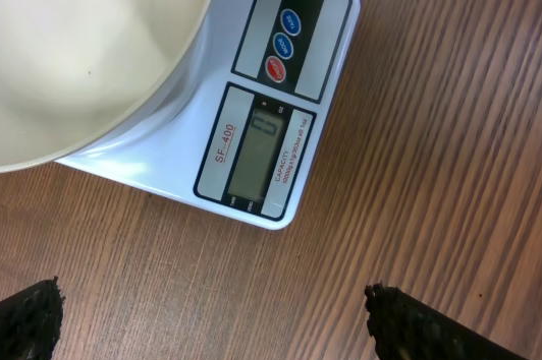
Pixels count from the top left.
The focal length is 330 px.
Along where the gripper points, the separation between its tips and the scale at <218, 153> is 10.7 cm.
